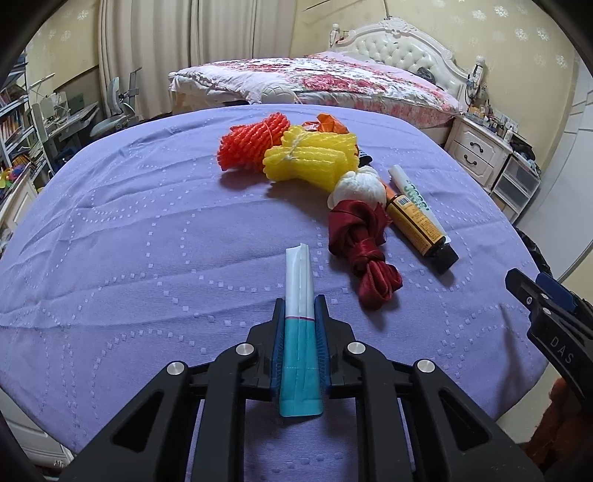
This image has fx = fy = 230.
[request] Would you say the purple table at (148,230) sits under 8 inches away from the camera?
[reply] yes
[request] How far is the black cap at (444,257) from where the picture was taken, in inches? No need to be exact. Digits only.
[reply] 6
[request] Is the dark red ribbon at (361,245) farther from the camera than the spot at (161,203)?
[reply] no
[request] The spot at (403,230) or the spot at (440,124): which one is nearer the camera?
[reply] spot at (403,230)
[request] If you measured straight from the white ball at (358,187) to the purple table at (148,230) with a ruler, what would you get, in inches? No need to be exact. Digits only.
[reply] 6
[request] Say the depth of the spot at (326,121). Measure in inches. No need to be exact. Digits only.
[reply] 8
